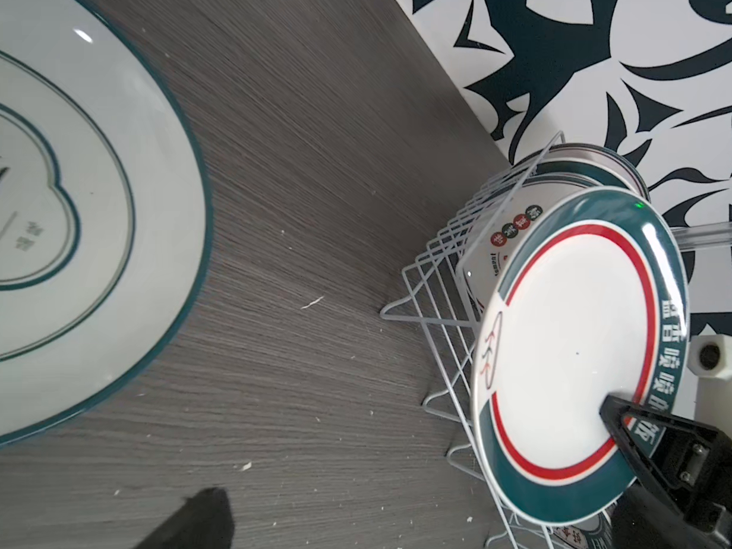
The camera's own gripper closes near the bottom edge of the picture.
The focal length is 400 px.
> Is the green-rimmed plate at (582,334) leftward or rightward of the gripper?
right
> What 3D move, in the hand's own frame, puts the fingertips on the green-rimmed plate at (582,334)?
right: 4.6 inches, then down: 2.5 inches, then forward: 6.6 inches
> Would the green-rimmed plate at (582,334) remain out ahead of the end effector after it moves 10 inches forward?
no
